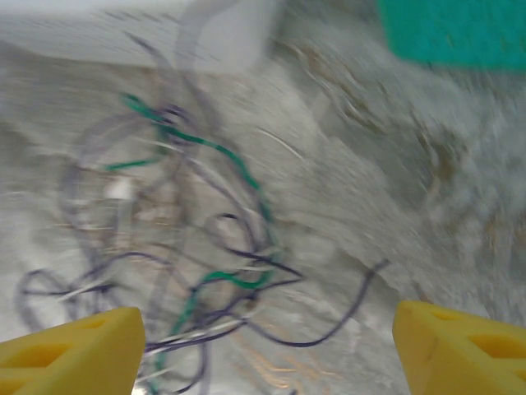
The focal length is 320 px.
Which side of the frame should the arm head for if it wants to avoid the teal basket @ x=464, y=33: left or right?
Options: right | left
left
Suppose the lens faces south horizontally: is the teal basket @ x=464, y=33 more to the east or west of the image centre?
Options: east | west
west
